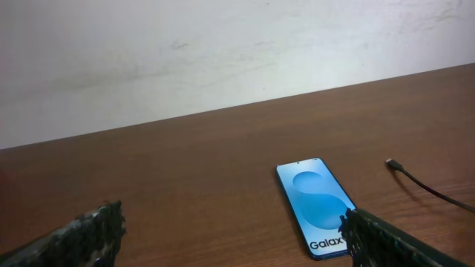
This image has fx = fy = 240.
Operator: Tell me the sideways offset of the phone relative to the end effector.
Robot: 4.2 in to the right
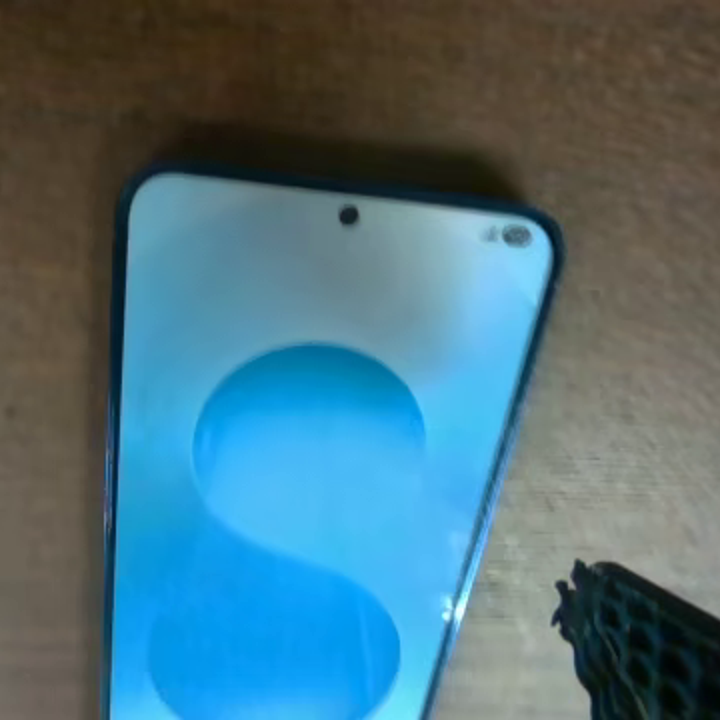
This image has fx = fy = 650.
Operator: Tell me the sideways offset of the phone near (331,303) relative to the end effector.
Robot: 0.4 in to the right
